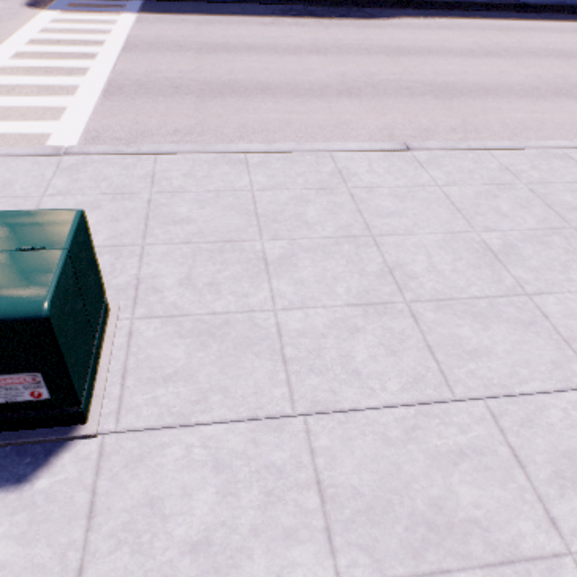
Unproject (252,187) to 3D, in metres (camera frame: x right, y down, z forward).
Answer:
(-0.46, -1.26, 6.73)

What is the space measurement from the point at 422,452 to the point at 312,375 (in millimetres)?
1041

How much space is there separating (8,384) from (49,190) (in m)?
3.93

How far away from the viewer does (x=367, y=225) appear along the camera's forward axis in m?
6.00

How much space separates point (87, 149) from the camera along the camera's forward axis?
7.50 meters

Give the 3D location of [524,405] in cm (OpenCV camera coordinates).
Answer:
(182, 91, 376)

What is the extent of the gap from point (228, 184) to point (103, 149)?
6.79 ft

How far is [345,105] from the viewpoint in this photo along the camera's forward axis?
34.9 feet

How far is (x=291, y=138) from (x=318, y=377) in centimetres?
601

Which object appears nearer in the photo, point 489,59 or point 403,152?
point 403,152

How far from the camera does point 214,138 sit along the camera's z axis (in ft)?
29.1

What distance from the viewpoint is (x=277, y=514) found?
117 inches

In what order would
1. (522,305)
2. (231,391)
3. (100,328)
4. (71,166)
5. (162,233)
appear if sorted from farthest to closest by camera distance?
(71,166) → (162,233) → (522,305) → (100,328) → (231,391)

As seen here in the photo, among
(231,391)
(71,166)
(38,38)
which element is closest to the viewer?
(231,391)

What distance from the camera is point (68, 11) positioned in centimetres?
1743

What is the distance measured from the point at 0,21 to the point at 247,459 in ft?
56.4

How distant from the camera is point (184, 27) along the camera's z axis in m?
16.2

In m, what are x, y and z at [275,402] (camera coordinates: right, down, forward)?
(-0.09, 0.86, 3.71)

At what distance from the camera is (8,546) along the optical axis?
279 centimetres

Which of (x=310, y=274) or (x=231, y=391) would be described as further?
(x=310, y=274)

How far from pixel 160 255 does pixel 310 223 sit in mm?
1755

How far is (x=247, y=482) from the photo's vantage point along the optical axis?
315 centimetres

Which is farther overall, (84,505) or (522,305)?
(522,305)
